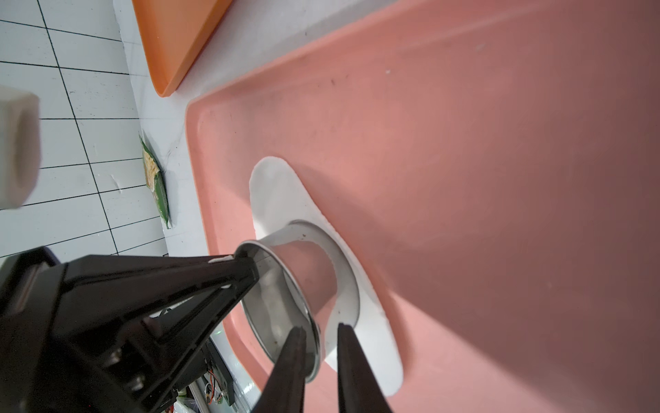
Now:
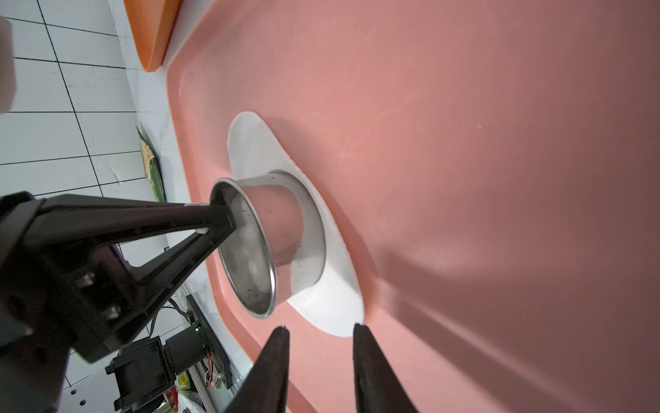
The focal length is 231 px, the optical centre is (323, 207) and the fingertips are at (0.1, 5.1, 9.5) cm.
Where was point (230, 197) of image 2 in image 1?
[253, 252]
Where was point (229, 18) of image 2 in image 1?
[267, 85]
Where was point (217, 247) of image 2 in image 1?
[239, 300]
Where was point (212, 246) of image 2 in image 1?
[235, 300]
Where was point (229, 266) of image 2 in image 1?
[251, 314]
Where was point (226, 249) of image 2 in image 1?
[248, 298]
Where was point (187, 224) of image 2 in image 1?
[212, 283]
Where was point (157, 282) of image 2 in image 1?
[179, 341]
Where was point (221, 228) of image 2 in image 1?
[244, 281]
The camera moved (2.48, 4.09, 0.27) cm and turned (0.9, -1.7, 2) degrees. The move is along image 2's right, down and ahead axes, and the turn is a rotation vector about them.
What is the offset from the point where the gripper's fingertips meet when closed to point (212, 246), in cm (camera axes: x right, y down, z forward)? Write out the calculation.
Same point in image 1: (235, 300)
Lens distortion: small
Without the rotation = (235, 300) rotated by (-0.9, 1.7, -2) degrees = (246, 306)
Shift in y = 306 − 246 = 60 px
Pixels from centre = 306 − 207 = 99 px
Depth = (focal length × move down − pixels from centre × move ahead) ÷ shift = (231 × 4.09 − 99 × 0.27) ÷ 60 = (944.79 − 26.73) ÷ 60 = 918.06 ÷ 60 = 15.3 cm
Right of the camera ≈ -7.3 cm
Down from the camera ≈ 2.4 cm
Offset = (right, down, depth) − fingertips = (-7.3, 2.4, 15.3) − (0.1, 5.1, 9.5) = (-7.4, -2.7, 5.8) cm
If I closed now, would that point be between the fingertips? no
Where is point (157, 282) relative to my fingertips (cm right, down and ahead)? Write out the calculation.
Same point in image 1: (179, 341)
Lens distortion: small
Without the rotation = (179, 341) rotated by (-0.9, 1.7, -2) degrees = (192, 348)
Shift in y = 348 − 282 = 66 px
Pixels from centre = 348 − 207 = 141 px
Depth = (focal length × move down − pixels from centre × move ahead) ÷ shift = (231 × 4.09 − 141 × 0.27) ÷ 66 = (944.79 − 38.07) ÷ 66 = 906.72 ÷ 66 = 13.7 cm
Right of the camera ≈ -9.8 cm
Down from the camera ≈ 4.1 cm
Offset = (right, down, depth) − fingertips = (-9.8, 4.1, 13.7) − (0.1, 5.1, 9.5) = (-9.9, -1.0, 4.2) cm
If I closed now, would that point be between the fingertips? no
